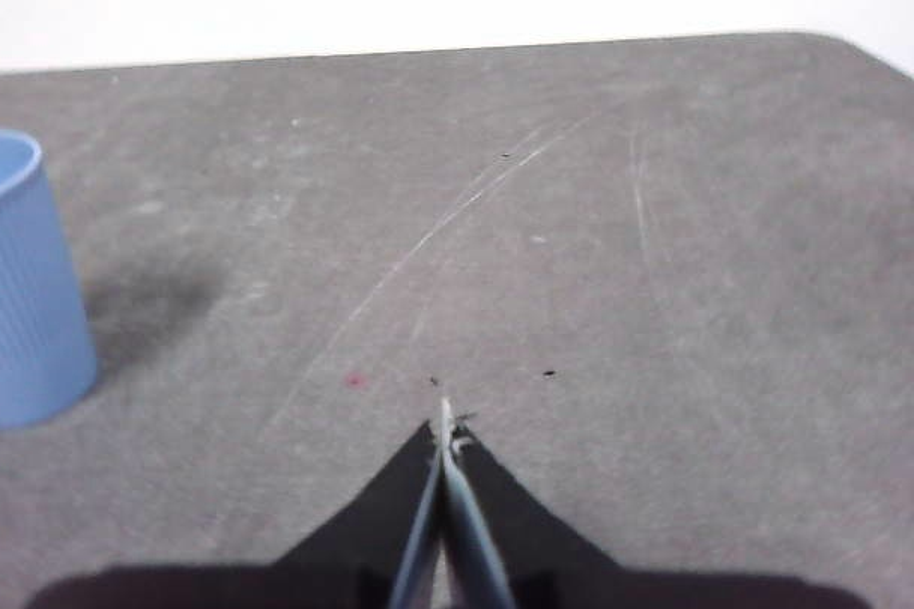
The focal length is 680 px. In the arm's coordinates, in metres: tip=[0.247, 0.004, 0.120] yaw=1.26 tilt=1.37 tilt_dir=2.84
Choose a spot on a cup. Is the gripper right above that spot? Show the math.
Cup: at (9, 280)
Going straight down, the gripper lands: below the picture
Gap right in the picture ≈ -0.167 m
Gap up in the picture ≈ 0.124 m
Picture right, in the arm's axes = (cos(yaw), sin(yaw)) = (cos(1.26), sin(1.26)) = (0.306, 0.952)
Picture up, in the arm's axes = (-sin(yaw), cos(yaw)) = (-0.952, 0.306)
Move = gap right × picture right + gap up × picture up = -0.167 × (0.306, 0.952) + 0.124 × (-0.952, 0.306) = (-0.169, -0.121) m
New position = tip + move = (0.247, 0.004) + (-0.169, -0.121) = (0.078, -0.117) m
Length of the move = √((-0.169)² + (-0.121)²) = 0.208 m
Lined up (within 0.02 m)? 0.208 ≥ 0.02, so no
